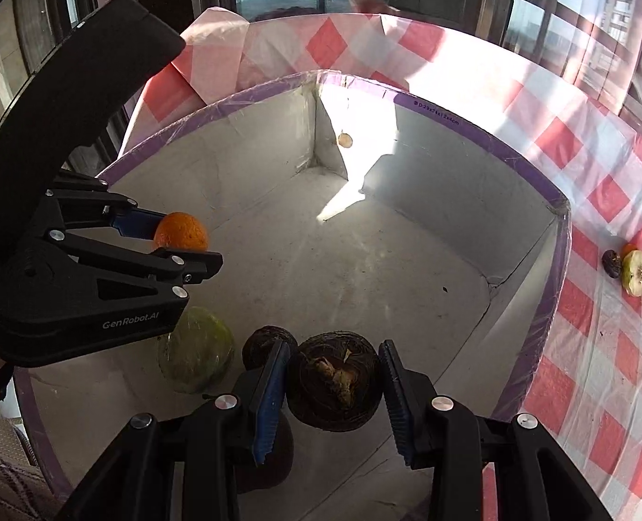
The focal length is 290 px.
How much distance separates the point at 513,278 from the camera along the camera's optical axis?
19.0cm

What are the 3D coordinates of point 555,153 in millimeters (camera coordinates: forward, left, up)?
(274, -314, 152)

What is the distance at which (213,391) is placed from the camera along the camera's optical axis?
0.186 metres

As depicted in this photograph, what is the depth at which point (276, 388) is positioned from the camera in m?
0.092

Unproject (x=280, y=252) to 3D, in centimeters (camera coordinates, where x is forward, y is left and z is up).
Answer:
(25.8, 3.6, 0.7)

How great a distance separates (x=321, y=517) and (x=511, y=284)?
0.723 feet

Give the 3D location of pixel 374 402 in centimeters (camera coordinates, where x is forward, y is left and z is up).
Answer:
(9.8, -2.0, -5.3)

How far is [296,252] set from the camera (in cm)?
25.8

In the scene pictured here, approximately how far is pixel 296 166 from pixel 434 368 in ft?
0.801

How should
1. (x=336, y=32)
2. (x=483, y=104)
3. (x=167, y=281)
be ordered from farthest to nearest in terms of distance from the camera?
(x=483, y=104) → (x=336, y=32) → (x=167, y=281)

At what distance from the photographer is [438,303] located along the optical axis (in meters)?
0.224

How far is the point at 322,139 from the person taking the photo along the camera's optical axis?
0.958 ft

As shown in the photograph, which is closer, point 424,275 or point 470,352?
point 470,352

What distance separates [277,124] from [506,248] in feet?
0.753

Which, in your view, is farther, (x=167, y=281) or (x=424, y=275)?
(x=424, y=275)

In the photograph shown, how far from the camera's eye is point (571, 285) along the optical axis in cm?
23.2

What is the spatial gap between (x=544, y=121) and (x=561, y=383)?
0.317 metres

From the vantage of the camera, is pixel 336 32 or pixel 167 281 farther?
pixel 336 32

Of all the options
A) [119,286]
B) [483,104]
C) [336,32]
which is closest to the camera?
[119,286]

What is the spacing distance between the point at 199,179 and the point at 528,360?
0.262 metres

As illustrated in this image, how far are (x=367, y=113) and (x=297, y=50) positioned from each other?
0.367 feet

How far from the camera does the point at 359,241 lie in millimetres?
263

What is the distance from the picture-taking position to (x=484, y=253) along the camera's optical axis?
224mm
